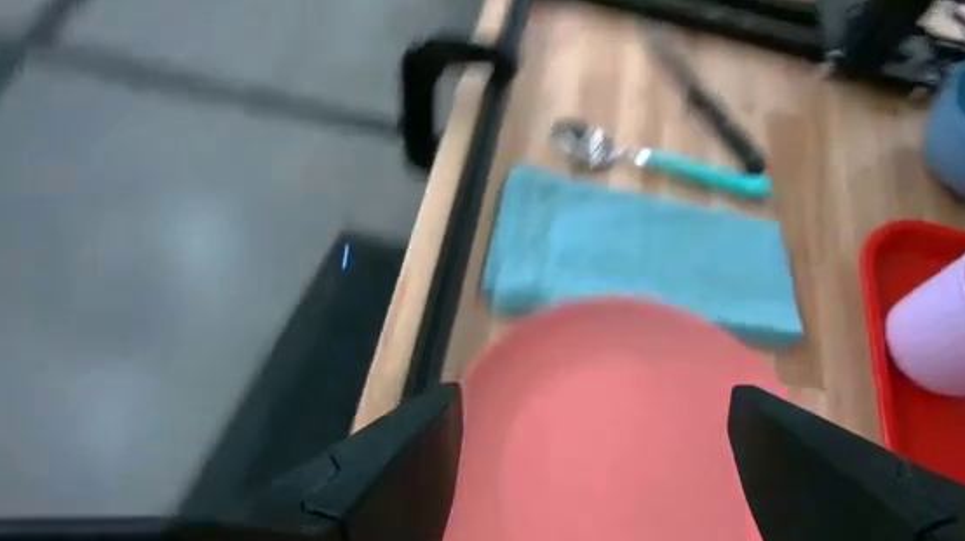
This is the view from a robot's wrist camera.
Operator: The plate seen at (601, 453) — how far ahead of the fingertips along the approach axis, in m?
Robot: 0.218 meters.
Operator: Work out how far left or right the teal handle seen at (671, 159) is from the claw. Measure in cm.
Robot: Right 8.8 centimeters.
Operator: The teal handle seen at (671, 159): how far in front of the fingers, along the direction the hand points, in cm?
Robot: 40.1 centimeters.
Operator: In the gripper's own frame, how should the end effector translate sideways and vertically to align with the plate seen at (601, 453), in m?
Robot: Right 0.020 meters / down 0.154 meters.
